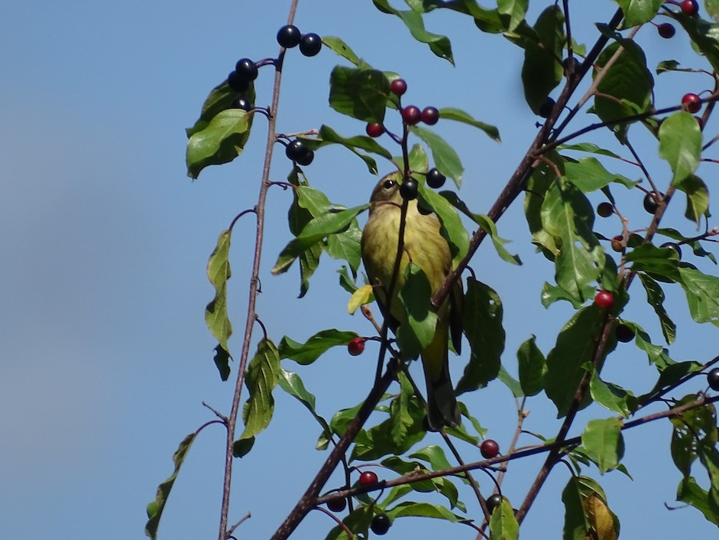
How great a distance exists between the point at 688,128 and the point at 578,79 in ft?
2.47

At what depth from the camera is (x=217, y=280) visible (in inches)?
295

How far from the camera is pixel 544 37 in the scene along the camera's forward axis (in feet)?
22.5

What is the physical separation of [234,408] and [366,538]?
3.03 feet

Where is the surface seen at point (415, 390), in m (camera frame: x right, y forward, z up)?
(0.21, 7.96, -0.45)

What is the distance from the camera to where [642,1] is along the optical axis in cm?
622

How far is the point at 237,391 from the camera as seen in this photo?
695 centimetres

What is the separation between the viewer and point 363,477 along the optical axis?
25.3ft

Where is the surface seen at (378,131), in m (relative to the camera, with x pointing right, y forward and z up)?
(0.06, 6.71, 0.43)

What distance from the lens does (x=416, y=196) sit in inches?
247

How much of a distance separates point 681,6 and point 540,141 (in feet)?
2.27

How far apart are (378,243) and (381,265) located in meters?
0.15

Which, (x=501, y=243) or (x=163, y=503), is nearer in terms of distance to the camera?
(x=501, y=243)

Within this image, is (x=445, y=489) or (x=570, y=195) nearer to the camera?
(x=570, y=195)

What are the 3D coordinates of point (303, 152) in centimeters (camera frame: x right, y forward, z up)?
(-21, 804, 44)

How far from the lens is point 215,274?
7522 mm

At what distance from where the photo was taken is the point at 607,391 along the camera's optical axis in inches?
265

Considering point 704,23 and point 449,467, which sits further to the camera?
point 449,467

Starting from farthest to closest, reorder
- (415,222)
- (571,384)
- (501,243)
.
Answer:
(415,222) > (571,384) > (501,243)

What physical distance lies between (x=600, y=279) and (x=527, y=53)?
33.8 inches

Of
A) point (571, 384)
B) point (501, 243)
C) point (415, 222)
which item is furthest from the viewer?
point (415, 222)

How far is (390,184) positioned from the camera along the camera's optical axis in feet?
39.5

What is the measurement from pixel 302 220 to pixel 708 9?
2.46m
